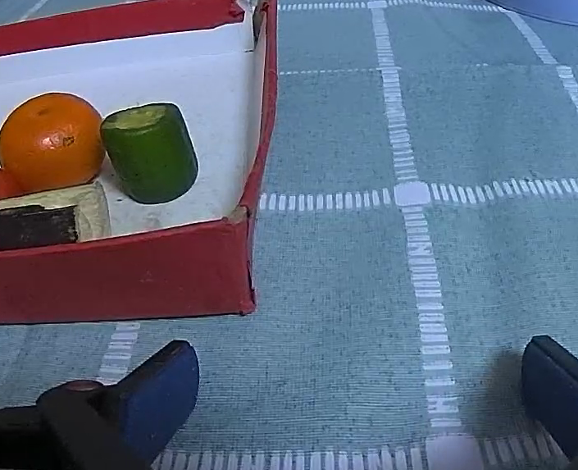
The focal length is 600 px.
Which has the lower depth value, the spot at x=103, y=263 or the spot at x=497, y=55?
The spot at x=103, y=263.
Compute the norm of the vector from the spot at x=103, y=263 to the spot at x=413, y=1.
Approx. 30.5 centimetres.
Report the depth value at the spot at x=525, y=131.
Approx. 24.5 centimetres.
